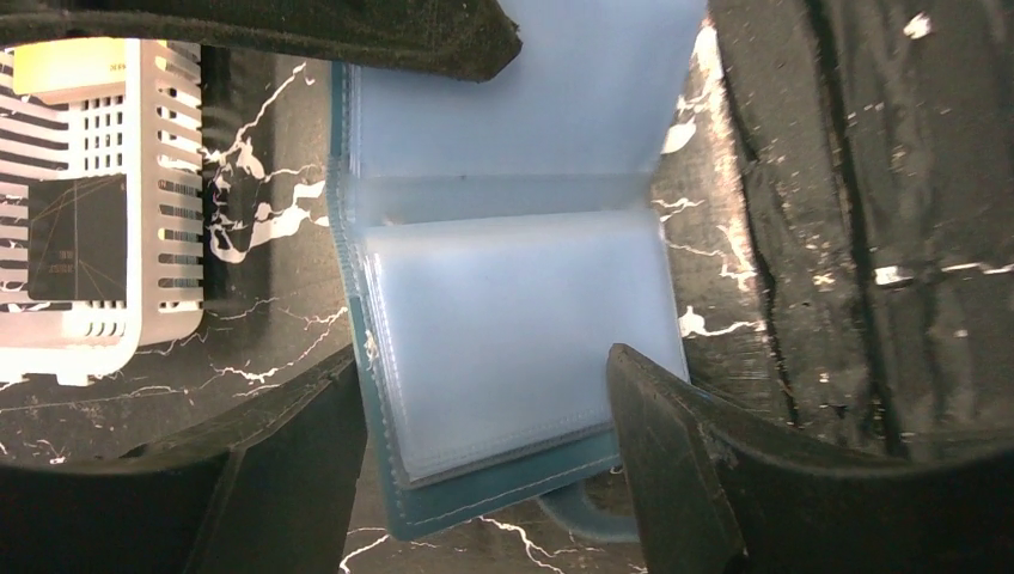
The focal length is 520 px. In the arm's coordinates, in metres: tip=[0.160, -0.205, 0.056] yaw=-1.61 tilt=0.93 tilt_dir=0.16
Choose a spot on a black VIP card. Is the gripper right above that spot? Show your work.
Black VIP card: pixel (75, 206)
Where the gripper would land: (489, 353)
Gap right in the image ≈ -0.197 m
Gap up in the image ≈ 0.056 m
Image right, in the arm's axes = (cos(yaw), sin(yaw)) = (cos(-1.61), sin(-1.61)) = (-0.039, -0.999)
Image up, in the arm's axes = (-sin(yaw), cos(yaw)) = (0.999, -0.039)
Move = gap right × image right + gap up × image up = -0.197 × (-0.039, -0.999) + 0.056 × (0.999, -0.039) = (0.064, 0.195) m
Goal = tip + move = (0.160, -0.205) + (0.064, 0.195) = (0.224, -0.010) m
Distance to move = √(0.064² + 0.195²) = 0.205 m
Lined up (within 0.02 m)? 0.205 ≥ 0.02, so no
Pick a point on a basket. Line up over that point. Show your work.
Basket: pixel (72, 325)
Where the gripper would land: (489, 353)
Gap right in the image ≈ -0.217 m
Gap up in the image ≈ 0.002 m
Image right, in the arm's axes = (cos(yaw), sin(yaw)) = (cos(-1.61), sin(-1.61)) = (-0.039, -0.999)
Image up, in the arm's axes = (-sin(yaw), cos(yaw)) = (0.999, -0.039)
Move = gap right × image right + gap up × image up = -0.217 × (-0.039, -0.999) + 0.002 × (0.999, -0.039) = (0.010, 0.217) m
Goal = tip + move = (0.160, -0.205) + (0.010, 0.217) = (0.170, 0.012) m
Distance to move = √(0.010² + 0.217²) = 0.217 m
Lined up already (within 0.02 m)? 0.217 ≥ 0.02, so no
